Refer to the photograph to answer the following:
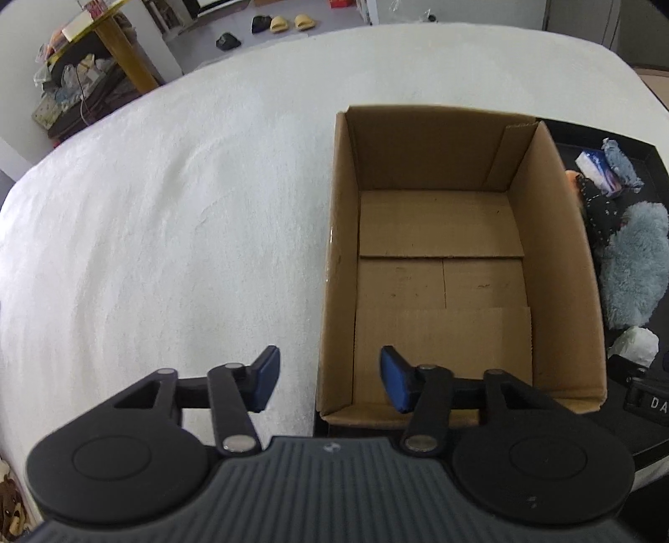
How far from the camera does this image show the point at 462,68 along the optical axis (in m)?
0.344

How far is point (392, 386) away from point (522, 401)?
5.0 cm

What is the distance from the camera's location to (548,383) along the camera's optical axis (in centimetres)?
16.5

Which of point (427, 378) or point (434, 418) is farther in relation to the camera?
point (427, 378)

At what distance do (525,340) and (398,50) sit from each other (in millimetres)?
447

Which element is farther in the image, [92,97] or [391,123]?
[92,97]

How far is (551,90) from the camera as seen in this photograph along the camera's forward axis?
302 mm

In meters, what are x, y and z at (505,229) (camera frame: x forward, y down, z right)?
(0.230, -0.041, 0.147)

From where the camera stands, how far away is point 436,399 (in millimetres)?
79

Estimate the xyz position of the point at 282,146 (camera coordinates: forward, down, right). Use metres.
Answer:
(0.343, -0.157, -0.057)

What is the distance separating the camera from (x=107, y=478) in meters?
0.039

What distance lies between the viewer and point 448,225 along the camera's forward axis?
0.784 feet

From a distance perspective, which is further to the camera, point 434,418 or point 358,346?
point 358,346

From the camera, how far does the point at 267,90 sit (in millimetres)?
401

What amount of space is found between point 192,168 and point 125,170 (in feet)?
0.566

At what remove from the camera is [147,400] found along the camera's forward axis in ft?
0.261

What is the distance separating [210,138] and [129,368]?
1.047 feet

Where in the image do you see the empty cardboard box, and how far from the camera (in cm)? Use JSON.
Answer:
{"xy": [556, 234], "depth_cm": 16.3}
